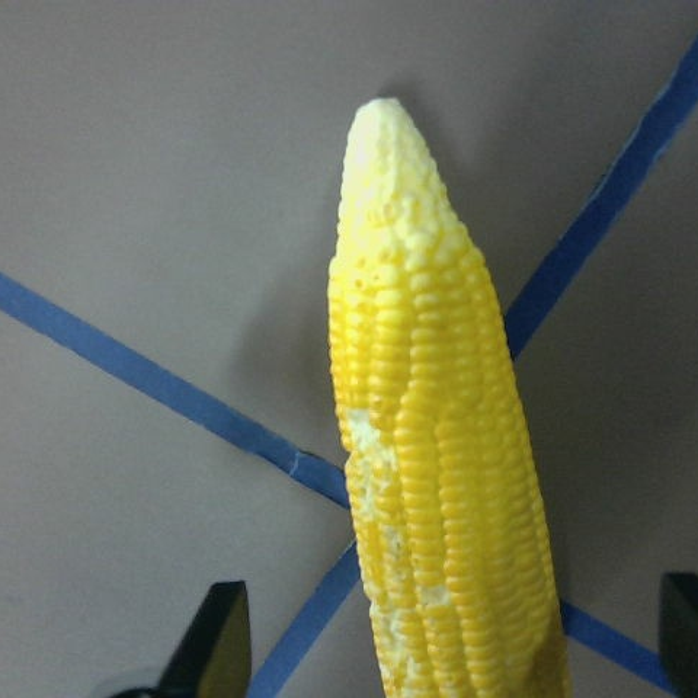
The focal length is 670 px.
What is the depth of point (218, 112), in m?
0.177
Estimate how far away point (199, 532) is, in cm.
20.8
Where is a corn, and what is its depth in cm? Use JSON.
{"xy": [442, 480], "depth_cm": 15.4}
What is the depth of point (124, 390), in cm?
19.6
